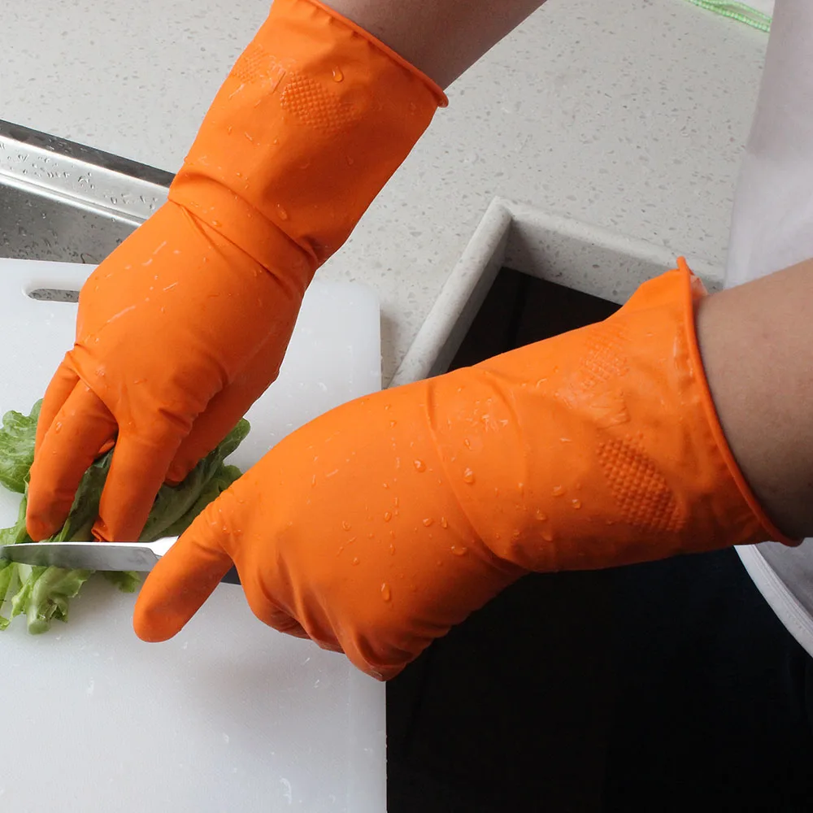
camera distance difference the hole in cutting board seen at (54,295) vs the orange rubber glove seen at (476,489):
10.6 in
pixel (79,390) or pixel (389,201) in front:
pixel (79,390)
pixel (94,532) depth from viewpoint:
23.5 in
